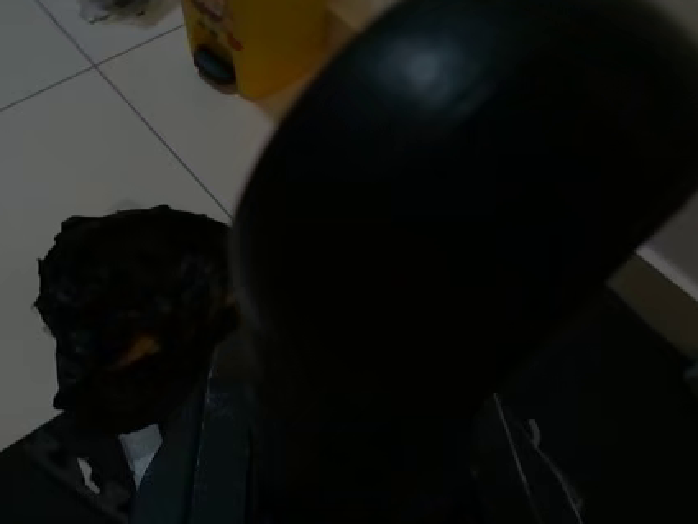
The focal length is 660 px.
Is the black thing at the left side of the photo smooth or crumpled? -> It is crumpled.
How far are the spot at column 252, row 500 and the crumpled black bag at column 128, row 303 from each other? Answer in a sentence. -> The segment joining the spot at column 252, row 500 and the crumpled black bag at column 128, row 303 has a length of 71.0 cm.
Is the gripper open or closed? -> Can't tell, it's too dark and blocked
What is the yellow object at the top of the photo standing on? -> The yellow object is standing on a pale tiled floor.
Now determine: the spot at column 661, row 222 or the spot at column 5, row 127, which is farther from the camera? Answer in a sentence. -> Of the two, the spot at column 661, row 222 and the spot at column 5, row 127, the farther is the spot at column 5, row 127.
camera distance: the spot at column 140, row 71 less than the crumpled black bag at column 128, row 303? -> No
